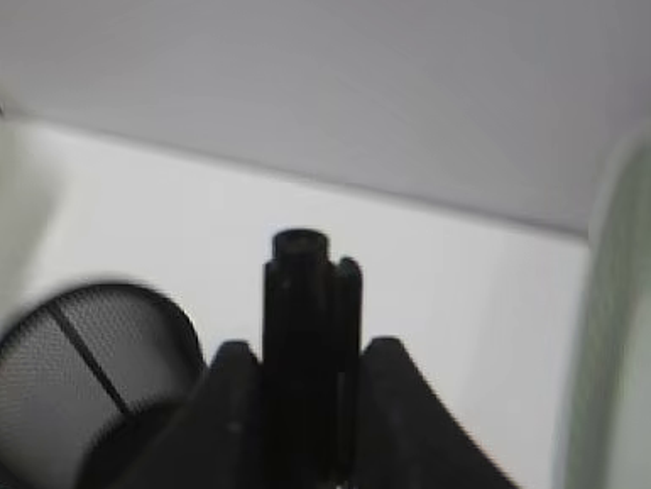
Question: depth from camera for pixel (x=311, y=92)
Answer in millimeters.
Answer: Pixel (x=311, y=92) sits 395 millimeters from the camera.

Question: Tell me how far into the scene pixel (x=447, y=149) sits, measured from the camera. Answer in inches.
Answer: Pixel (x=447, y=149) appears at a camera distance of 15.3 inches.

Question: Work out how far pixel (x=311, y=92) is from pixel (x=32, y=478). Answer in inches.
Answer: Measured point to point, pixel (x=311, y=92) and pixel (x=32, y=478) are 8.2 inches apart.

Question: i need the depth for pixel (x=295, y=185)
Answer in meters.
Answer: Relative to the camera, pixel (x=295, y=185) sits at a depth of 0.391 meters.

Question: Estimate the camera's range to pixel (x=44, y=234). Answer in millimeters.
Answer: In this image, the depth of pixel (x=44, y=234) is roughly 397 millimeters.

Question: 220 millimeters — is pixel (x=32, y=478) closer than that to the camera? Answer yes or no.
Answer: No.

